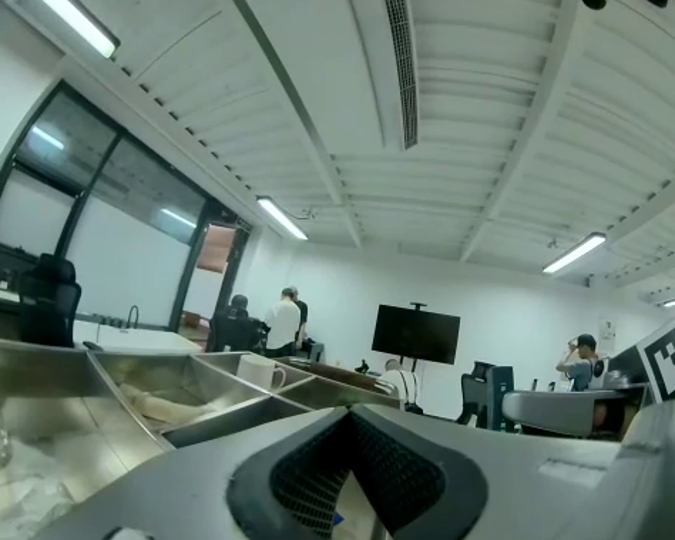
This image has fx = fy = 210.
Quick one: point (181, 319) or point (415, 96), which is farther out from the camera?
point (181, 319)
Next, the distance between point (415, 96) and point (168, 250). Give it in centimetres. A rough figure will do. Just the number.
313
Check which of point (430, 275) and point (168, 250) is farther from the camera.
point (430, 275)
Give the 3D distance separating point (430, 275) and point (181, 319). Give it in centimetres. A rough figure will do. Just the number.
395
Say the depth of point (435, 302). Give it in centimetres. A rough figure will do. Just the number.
326
